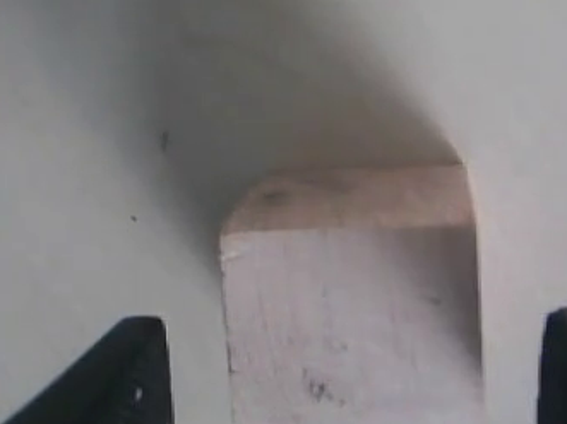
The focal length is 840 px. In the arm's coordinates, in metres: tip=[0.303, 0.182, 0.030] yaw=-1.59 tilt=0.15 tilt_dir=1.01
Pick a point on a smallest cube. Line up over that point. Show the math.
Smallest cube: pixel (358, 339)
Spot straight below the gripper: (360, 352)
Offset right in the image ≈ 0.000 m
Offset up in the image ≈ 0.002 m
Image right, in the arm's axes = (cos(yaw), sin(yaw)) = (cos(-1.59), sin(-1.59)) = (-0.019, -1.000)
Image up, in the arm's axes = (-sin(yaw), cos(yaw)) = (1.000, -0.019)
Move = offset right × image right + offset up × image up = 0.000 × (-0.019, -1.000) + 0.002 × (1.000, -0.019) = (0.002, 0.000) m
Goal = tip + move = (0.303, 0.182) + (0.002, 0.000) = (0.305, 0.182) m
Length of the move = √(0.002² + 0.000²) = 0.002 m
Lined up to begin with (within 0.02 m)? 0.002 < 0.02, so yes
